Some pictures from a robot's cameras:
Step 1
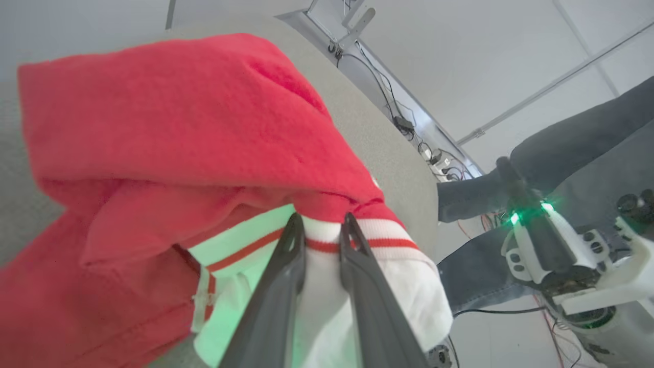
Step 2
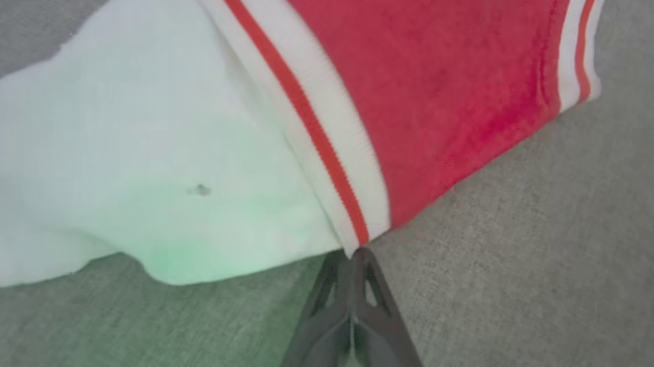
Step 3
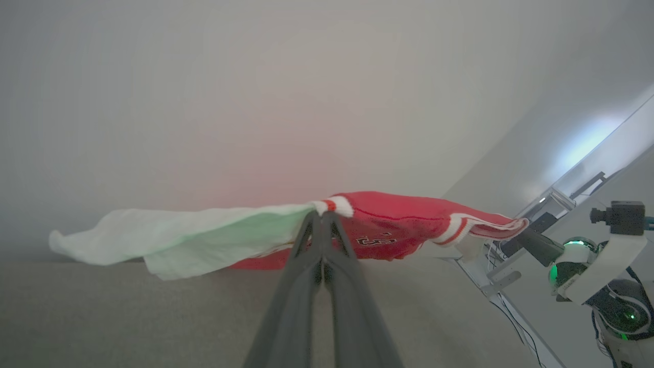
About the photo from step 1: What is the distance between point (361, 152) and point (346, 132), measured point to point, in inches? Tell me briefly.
About 1.5 inches.
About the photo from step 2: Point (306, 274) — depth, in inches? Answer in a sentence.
The camera is 4.5 inches from point (306, 274).
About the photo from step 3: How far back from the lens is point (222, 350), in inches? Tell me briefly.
Approximately 9.8 inches.
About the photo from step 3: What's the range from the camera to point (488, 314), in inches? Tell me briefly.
24.1 inches from the camera.
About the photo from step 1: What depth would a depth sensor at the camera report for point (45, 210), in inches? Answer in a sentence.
That's 6.0 inches.
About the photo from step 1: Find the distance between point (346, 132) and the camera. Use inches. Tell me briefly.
Estimated at 14.9 inches.
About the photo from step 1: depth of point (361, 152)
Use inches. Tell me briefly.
Somewhere near 14.8 inches.
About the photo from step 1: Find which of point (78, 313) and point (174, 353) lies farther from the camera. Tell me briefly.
Point (174, 353).
